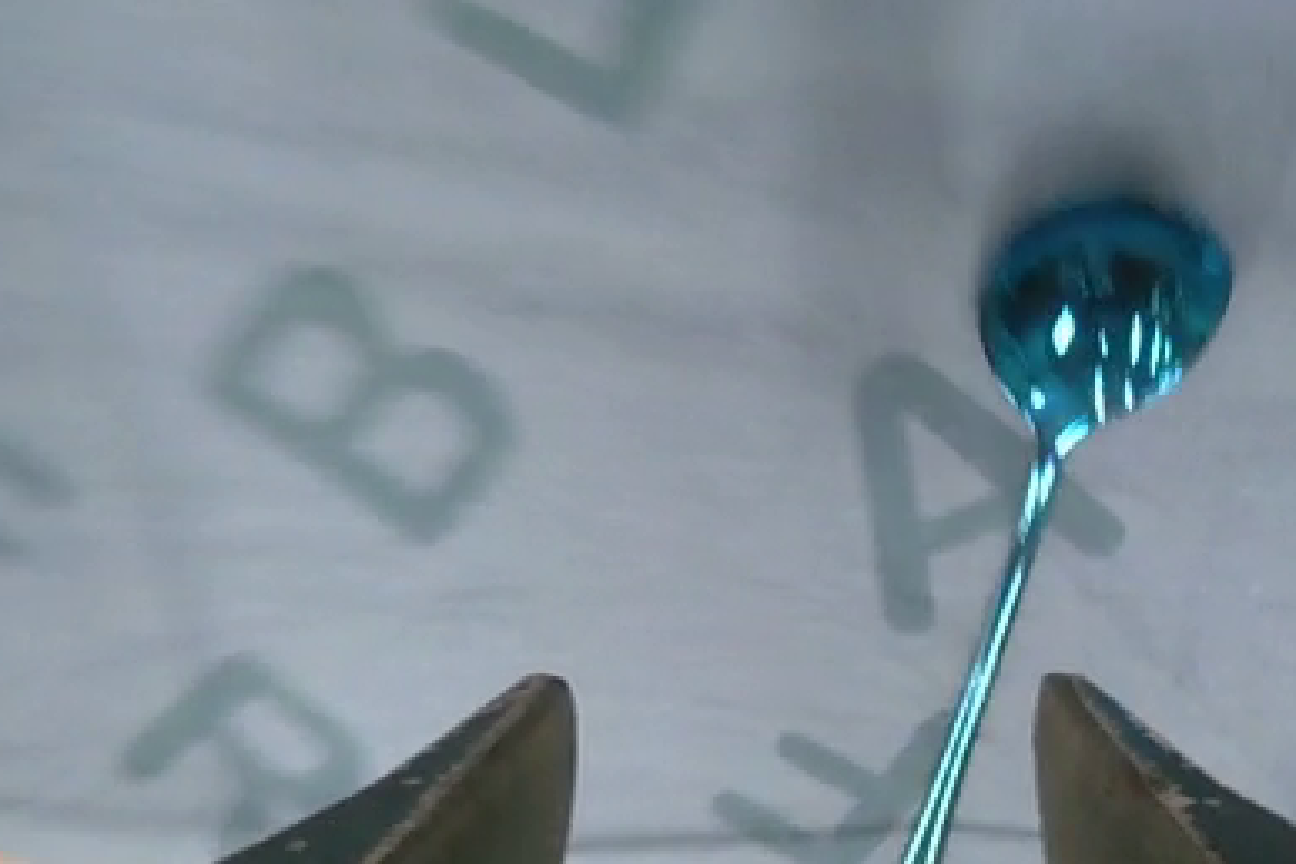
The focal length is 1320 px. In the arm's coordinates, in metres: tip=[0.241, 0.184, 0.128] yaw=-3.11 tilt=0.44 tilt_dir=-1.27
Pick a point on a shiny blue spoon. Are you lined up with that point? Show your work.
Shiny blue spoon: pixel (1106, 293)
Spot straight below the gripper: (877, 385)
Error right in the picture ≈ 0.037 m
Error up in the picture ≈ 0.025 m
Picture right, in the arm's axes = (cos(yaw), sin(yaw)) = (cos(-3.11), sin(-3.11)) = (-1.000, -0.032)
Picture up, in the arm's axes = (-sin(yaw), cos(yaw)) = (0.032, -1.000)
Move = error right * picture right + error up * picture up = 0.037 * (-1.000, -0.032) + 0.025 * (0.032, -1.000) = (-0.036, -0.026) m
Target = tip + move = (0.241, 0.184) + (-0.036, -0.026) = (0.205, 0.158) m
Distance to move = sqrt((-0.036)^2 + (-0.026)^2) = 0.044 m
Lined up (within 0.02 m)? 0.044 >= 0.02, so no
